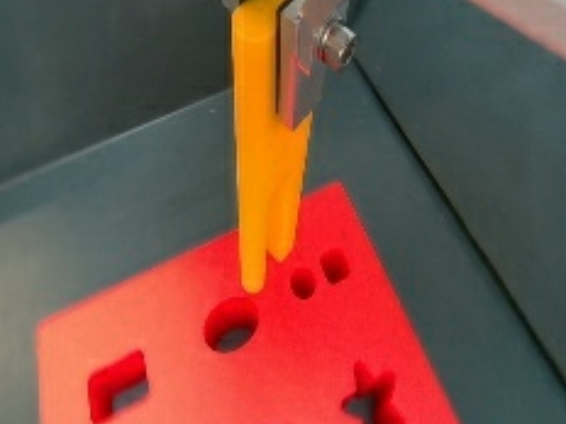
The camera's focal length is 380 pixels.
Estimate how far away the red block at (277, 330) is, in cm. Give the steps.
Real size ≈ 24.4 cm
Edges: (40, 330), (411, 330)
Size in pixels = 411 − 40 = 371 px
Distance from the camera = focal length × real size ÷ size in pixels = 380 × 24.4 ÷ 371 = 25.0 cm
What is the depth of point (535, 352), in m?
0.290
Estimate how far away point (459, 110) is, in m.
0.344
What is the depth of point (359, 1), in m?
0.432
